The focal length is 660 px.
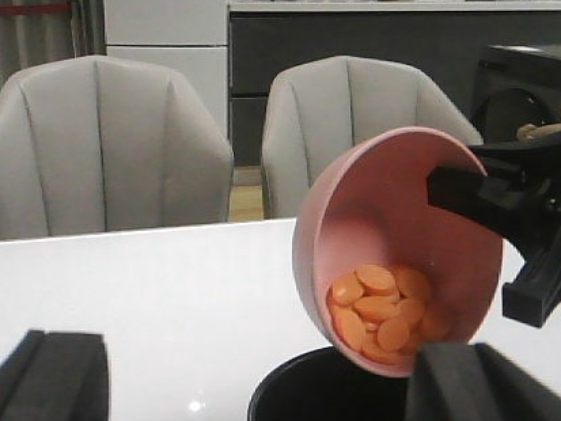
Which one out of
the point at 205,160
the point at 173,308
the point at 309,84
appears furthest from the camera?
the point at 309,84

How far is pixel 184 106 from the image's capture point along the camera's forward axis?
51.44 inches

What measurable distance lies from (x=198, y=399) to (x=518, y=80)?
6.535 ft

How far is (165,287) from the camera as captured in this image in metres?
0.73

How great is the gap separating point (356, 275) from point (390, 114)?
109.1cm

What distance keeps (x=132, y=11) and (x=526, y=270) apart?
2.98 m

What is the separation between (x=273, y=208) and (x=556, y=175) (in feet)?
3.16

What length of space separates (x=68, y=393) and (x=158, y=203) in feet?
4.15

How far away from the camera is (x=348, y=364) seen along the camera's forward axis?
455 millimetres

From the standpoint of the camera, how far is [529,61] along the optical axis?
2.21m

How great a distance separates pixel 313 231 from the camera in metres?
0.32

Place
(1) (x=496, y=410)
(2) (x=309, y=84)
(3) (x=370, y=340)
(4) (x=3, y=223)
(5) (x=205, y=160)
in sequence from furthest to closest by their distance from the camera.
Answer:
(2) (x=309, y=84)
(5) (x=205, y=160)
(4) (x=3, y=223)
(3) (x=370, y=340)
(1) (x=496, y=410)

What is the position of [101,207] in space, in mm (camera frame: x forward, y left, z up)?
(1334, 362, 7)

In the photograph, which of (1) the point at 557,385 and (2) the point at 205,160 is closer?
(1) the point at 557,385

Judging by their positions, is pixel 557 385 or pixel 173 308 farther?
pixel 173 308

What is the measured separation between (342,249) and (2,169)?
3.126 ft

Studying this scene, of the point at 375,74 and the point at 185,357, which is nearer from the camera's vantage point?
the point at 185,357

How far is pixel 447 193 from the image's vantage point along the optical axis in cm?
37.0

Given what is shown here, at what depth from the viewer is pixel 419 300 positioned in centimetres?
38.2

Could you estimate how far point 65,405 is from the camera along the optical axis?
8.5cm

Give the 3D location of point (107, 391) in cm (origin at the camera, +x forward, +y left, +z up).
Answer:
(10.4, 2.7, -2.9)

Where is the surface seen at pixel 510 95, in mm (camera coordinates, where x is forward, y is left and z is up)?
(2278, -768, 384)

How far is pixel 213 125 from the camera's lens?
1303 mm
